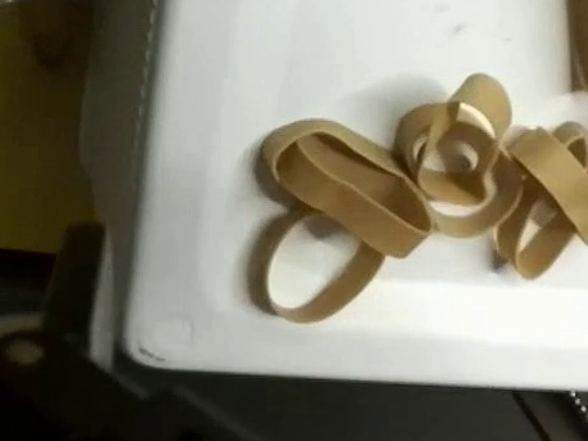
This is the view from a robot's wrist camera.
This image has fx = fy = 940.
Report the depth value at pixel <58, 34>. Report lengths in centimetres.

I'd estimate 42.7 cm.

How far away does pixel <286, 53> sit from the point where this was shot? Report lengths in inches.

About 11.4 in.

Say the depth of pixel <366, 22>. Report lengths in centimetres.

Estimated at 29.1 cm.

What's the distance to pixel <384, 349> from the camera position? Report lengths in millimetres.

348 mm or so.

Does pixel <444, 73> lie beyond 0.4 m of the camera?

No

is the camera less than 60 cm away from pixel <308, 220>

Yes

